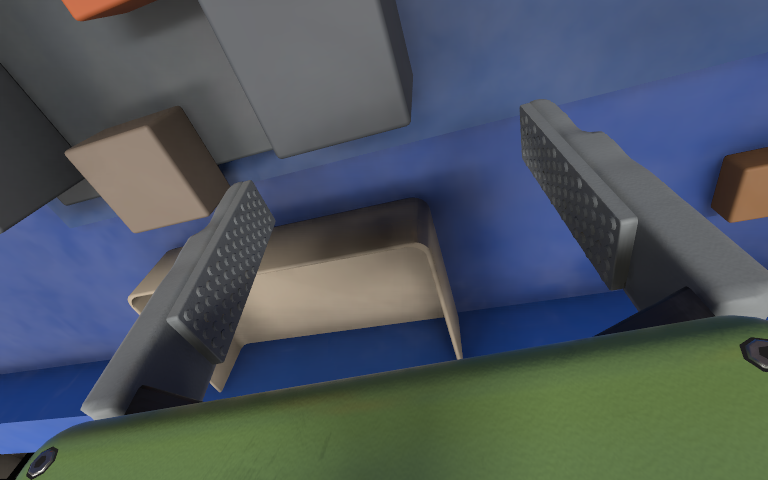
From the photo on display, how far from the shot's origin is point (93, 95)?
18.3 centimetres

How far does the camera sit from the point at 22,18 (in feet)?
0.537

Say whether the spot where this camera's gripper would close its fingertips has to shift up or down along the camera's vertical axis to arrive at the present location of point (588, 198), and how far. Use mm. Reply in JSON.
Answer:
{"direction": "down", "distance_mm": 18}

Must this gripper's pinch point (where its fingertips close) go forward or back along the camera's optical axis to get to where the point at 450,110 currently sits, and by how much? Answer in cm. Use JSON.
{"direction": "forward", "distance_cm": 4.4}

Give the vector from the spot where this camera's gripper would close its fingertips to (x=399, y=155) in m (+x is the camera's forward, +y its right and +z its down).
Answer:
(0.068, 0.009, -0.021)

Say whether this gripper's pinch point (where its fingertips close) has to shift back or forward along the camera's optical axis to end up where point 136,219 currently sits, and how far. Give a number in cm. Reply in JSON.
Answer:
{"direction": "forward", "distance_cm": 4.8}

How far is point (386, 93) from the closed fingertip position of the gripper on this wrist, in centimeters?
3.5

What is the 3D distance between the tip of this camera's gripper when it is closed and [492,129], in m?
0.087

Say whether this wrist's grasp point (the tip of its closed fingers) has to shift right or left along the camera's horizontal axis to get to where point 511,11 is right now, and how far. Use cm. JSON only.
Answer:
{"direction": "right", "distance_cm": 5.6}

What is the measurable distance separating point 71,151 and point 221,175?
0.212 ft

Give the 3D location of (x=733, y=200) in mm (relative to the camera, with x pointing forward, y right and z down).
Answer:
(196, 188, -21)

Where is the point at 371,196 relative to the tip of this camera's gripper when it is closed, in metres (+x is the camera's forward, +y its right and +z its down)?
(0.087, -0.008, 0.000)

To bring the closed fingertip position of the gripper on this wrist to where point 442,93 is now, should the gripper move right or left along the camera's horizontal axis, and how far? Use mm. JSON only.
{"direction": "right", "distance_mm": 29}

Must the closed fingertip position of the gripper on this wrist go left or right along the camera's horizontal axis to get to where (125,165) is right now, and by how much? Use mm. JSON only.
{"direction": "left", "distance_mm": 123}

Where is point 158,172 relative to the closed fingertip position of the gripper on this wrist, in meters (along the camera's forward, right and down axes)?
(0.029, -0.108, -0.004)

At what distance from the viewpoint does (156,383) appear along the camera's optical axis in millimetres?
86

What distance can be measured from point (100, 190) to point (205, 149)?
54 mm

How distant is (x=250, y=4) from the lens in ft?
0.334

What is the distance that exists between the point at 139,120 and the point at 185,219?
52 mm

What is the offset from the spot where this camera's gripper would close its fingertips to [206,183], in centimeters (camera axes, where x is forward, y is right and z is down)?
(4.6, -9.3, -0.2)
